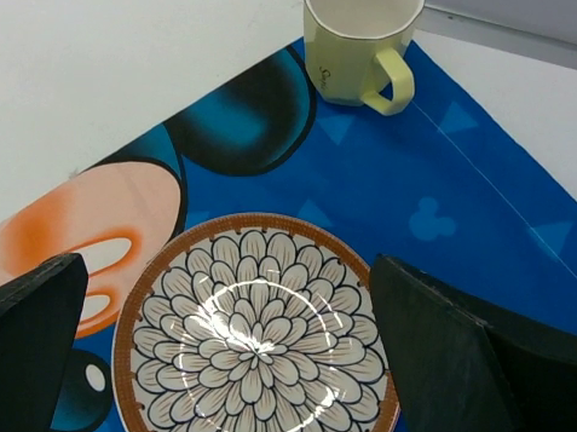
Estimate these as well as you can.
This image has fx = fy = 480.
<question>Please report the left/right offset of the pale yellow cup at (359, 27) from the gripper.
A) left by 4 inches B) right by 4 inches</question>
<answer>B</answer>
<question>Depth to the pale yellow cup at (359, 27), please.
A) 14 inches B) 25 inches</question>
<answer>A</answer>
<question>Side of the patterned plate at (253, 350) with respect to the end effector: left or right?
A) left B) right</question>
<answer>B</answer>
<question>Let me know the depth of the patterned plate at (253, 350).
A) 23 inches B) 14 inches</question>
<answer>B</answer>
